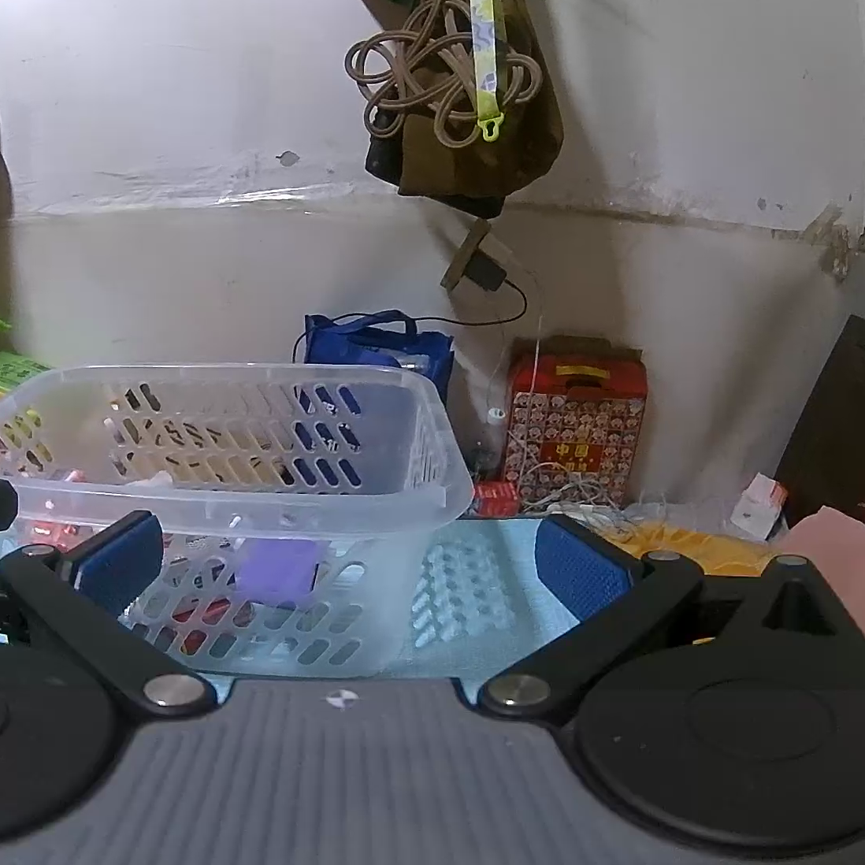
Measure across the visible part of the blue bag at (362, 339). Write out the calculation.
Real size ≈ 27.1 cm
Edge pixels: (305, 323), (452, 366)
Size in pixels = √((452 − 305)² + (366 − 323)²) = 153 px
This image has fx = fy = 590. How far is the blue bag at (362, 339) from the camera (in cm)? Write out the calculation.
Depth = focal length × real size ÷ size in pixels = 590 × 27.1 ÷ 153 = 104.5 cm
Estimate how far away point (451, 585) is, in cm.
37.3
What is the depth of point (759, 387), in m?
0.985
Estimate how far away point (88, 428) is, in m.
0.407
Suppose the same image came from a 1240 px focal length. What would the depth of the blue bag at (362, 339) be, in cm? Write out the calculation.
Depth = focal length × real size ÷ size in pixels = 1240 × 27.1 ÷ 153 = 219.6 cm
